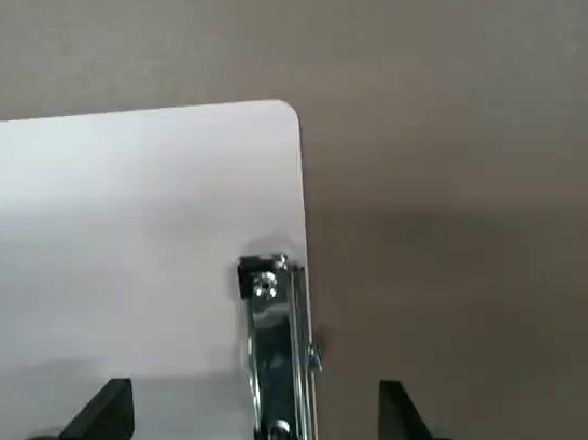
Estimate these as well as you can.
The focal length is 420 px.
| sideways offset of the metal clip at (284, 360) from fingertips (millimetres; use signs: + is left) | -10 |
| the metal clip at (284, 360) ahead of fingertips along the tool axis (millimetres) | 25 |
